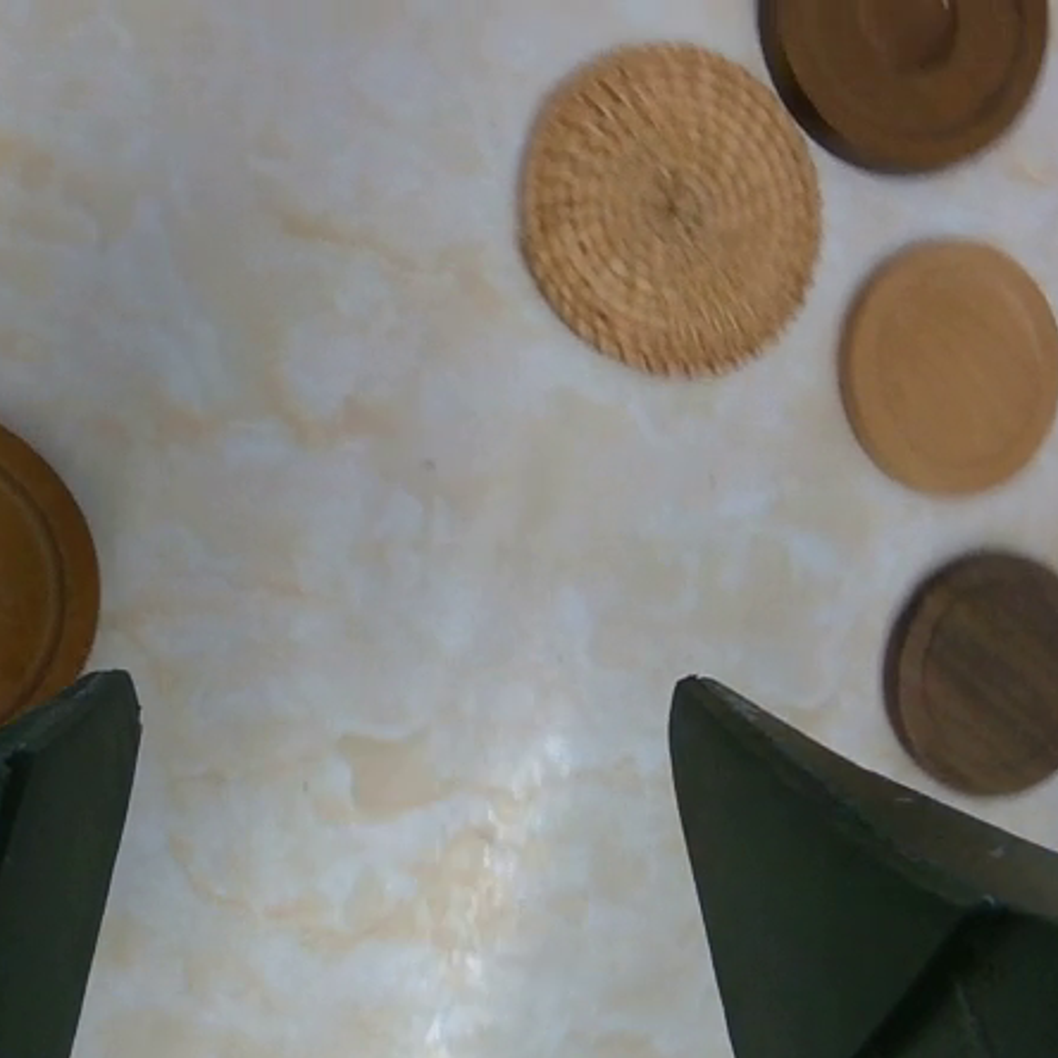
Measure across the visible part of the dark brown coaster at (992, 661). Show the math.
Actual size ~ 8.7 cm
Edges: (992, 554), (992, 794)
Apparent size = 794 - 554 = 240 px
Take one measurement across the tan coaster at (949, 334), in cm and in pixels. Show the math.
Actual size ~ 8.9 cm
Edges: (950, 241), (950, 494)
Apparent size = 494 - 241 = 253 px
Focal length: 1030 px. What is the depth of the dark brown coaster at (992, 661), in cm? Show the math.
Distance = focal length * actual size / apparent size = 1030 * 8.7 / 240 = 37.3 cm
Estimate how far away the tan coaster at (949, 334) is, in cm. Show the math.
Distance = focal length * actual size / apparent size = 1030 * 8.9 / 253 = 36.2 cm
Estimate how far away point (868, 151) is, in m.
0.345
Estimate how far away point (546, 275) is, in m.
0.324
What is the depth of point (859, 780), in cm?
10.2
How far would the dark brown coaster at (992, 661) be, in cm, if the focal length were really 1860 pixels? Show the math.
Distance = focal length * actual size / apparent size = 1860 * 8.7 / 240 = 67.4 cm
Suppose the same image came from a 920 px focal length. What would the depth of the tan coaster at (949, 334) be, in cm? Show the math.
Distance = focal length * actual size / apparent size = 920 * 8.9 / 253 = 32.4 cm
